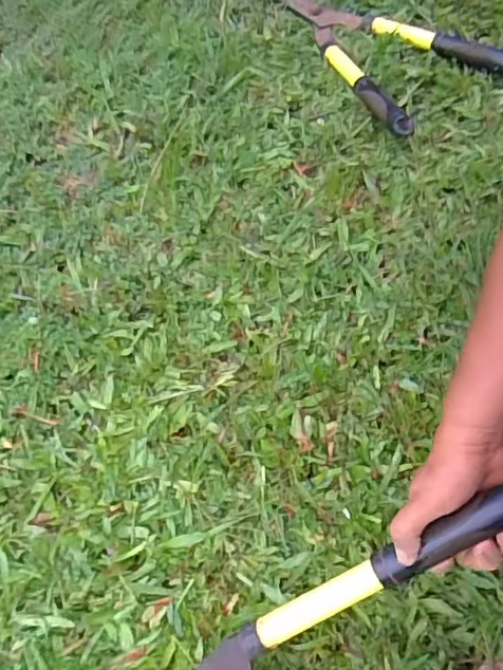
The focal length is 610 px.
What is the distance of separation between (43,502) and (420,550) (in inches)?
15.50

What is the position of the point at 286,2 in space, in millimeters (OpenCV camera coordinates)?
(58, -532, 966)

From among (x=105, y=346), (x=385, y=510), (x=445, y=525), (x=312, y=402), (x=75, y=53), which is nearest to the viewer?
(x=445, y=525)

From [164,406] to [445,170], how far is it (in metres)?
0.462

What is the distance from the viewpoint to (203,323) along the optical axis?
714 millimetres

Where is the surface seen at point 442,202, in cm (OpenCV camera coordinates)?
(24.1, -16.7, 74.1)

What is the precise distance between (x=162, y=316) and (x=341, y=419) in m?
0.247

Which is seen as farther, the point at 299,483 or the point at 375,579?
the point at 299,483

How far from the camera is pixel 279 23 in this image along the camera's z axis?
0.948 metres

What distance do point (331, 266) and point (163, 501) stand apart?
0.324m

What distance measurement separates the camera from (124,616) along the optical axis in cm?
58.2

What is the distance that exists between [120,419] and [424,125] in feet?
1.801

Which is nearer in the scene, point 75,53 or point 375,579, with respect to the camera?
point 375,579

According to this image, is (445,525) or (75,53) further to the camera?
(75,53)

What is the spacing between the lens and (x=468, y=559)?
45.0cm

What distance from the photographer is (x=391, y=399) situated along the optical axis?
2.085 ft

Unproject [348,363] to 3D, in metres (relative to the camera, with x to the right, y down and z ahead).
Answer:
(0.108, 0.031, 0.665)

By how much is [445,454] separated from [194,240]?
0.453m

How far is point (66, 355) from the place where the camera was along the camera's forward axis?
717 millimetres

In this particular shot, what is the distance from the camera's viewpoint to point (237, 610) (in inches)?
22.38

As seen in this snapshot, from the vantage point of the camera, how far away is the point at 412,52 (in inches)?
33.68

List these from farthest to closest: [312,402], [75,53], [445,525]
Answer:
[75,53], [312,402], [445,525]

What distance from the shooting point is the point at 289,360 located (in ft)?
2.208
